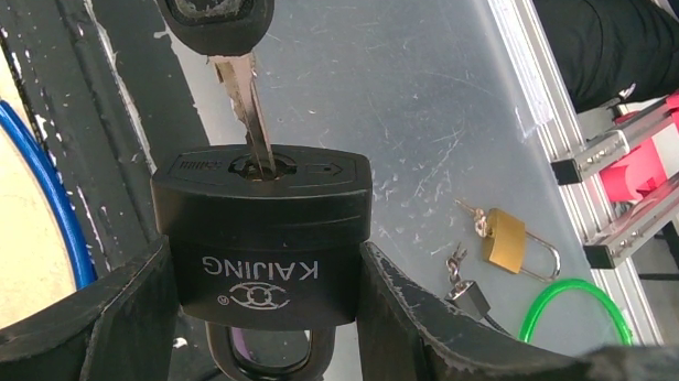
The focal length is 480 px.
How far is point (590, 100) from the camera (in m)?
0.693
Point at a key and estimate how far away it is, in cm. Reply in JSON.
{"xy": [236, 72], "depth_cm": 10.8}
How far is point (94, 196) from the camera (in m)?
0.327
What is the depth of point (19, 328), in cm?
7.9
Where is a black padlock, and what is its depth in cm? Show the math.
Position in the image: (265, 235)
Opposite edges: (169, 238), (367, 238)
Size in the image = 367 - 169 = 198 px
Actual size ~ 5.2 cm
Distance from the camera = focal length * actual size / size in the image = 480 * 5.2 / 198 = 12.6 cm
